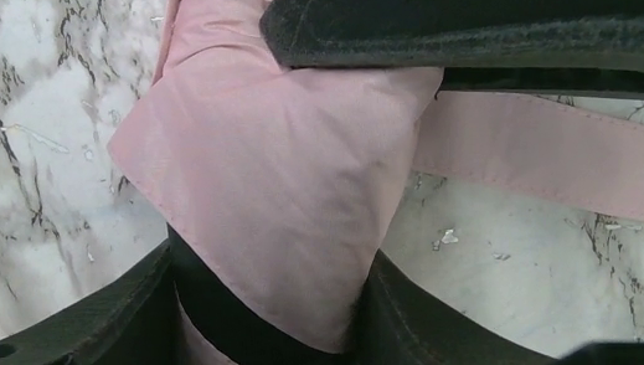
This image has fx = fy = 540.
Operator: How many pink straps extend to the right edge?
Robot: One
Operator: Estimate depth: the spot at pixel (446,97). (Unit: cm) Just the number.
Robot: 16.4
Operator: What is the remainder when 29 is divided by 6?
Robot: The remainder is 5, because 6 times 4 is 24 and 29 minus 24 is 5.
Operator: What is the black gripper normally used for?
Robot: Grasping and holding objects
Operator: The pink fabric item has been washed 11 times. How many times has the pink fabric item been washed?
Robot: 11 times
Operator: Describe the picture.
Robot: A black gripper is over a folded pink fabric item with a flat strap, on a white marble-patterned surface with dark veins.
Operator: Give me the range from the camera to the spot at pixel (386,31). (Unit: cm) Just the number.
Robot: 9.1
